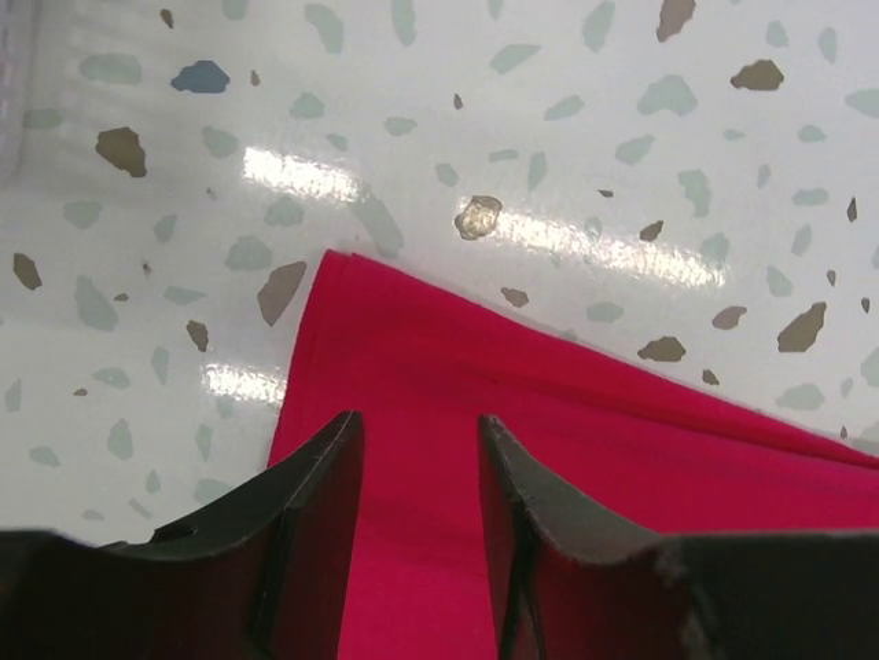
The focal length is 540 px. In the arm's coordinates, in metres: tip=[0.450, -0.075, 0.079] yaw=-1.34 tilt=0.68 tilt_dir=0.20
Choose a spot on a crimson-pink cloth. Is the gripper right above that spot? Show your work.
Crimson-pink cloth: pixel (394, 349)
Spot straight below the gripper: (420, 370)
Offset right in the image ~ -0.010 m
Offset up in the image ~ 0.007 m
Image right, in the arm's axes = (cos(yaw), sin(yaw)) = (cos(-1.34), sin(-1.34)) = (0.229, -0.973)
Image up, in the arm's axes = (-sin(yaw), cos(yaw)) = (0.973, 0.229)
Move = offset right * image right + offset up * image up = -0.010 * (0.229, -0.973) + 0.007 * (0.973, 0.229) = (0.005, 0.011) m
Target = tip + move = (0.450, -0.075) + (0.005, 0.011) = (0.455, -0.064) m
Distance to move = sqrt(0.005**2 + 0.011**2) = 0.012 m
Lined up (within 0.02 m)? 0.012 < 0.02, so yes
